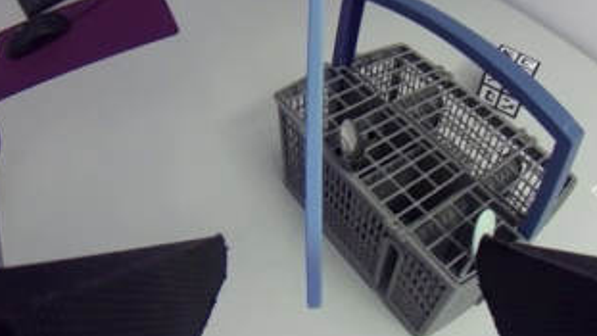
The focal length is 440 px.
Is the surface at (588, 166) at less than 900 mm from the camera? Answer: yes
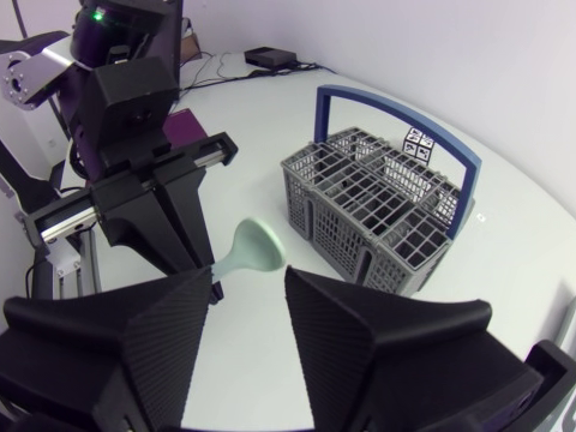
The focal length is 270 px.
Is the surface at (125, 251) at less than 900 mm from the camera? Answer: yes
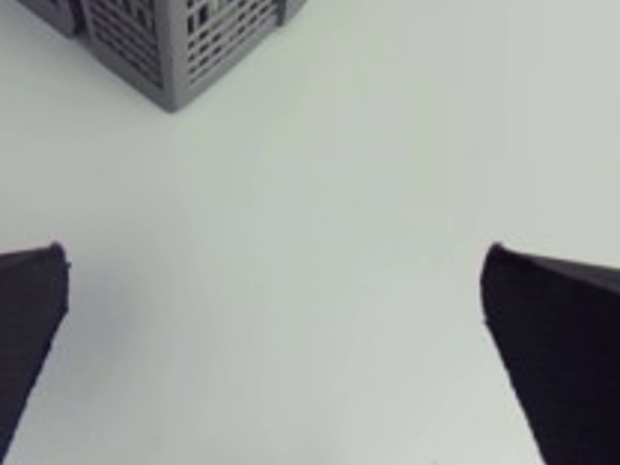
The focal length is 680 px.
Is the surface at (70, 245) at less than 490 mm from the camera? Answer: yes
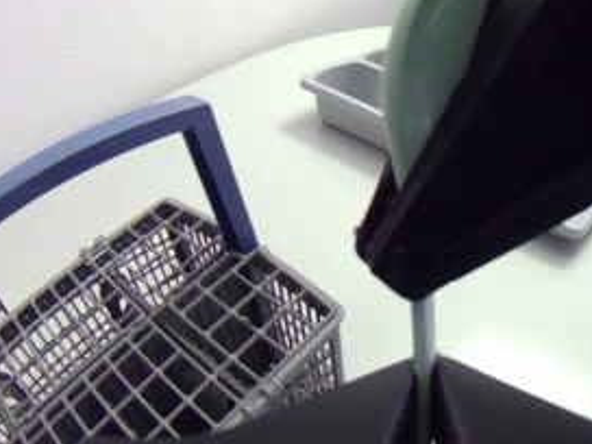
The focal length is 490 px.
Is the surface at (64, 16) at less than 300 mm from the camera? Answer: no
